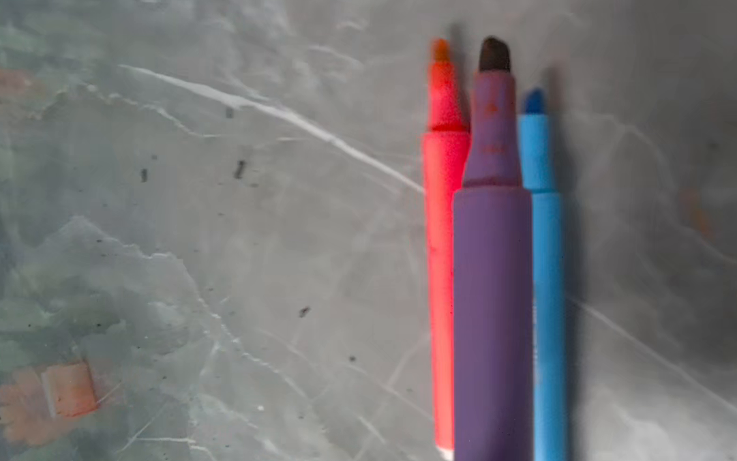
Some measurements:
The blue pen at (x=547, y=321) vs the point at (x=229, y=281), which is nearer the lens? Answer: Pretty sure it's the blue pen at (x=547, y=321).
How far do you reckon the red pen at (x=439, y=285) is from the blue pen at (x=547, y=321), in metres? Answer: Around 0.035 meters, point to point.
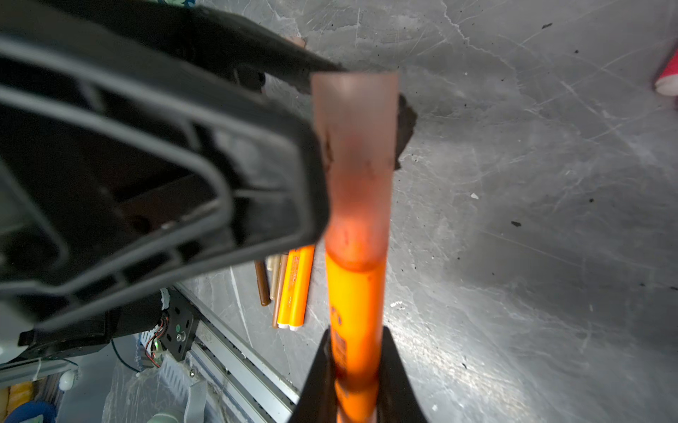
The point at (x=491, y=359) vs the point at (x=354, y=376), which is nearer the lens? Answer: Pretty sure it's the point at (x=354, y=376).
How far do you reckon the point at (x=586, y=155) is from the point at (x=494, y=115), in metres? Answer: Around 0.069 meters, point to point.
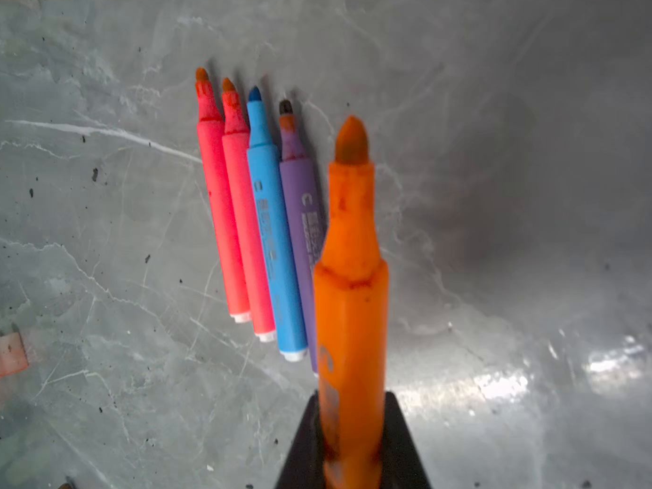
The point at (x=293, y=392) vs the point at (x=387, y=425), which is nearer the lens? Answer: Pretty sure it's the point at (x=387, y=425).
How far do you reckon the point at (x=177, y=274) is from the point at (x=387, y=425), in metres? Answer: Around 0.178 meters, point to point.
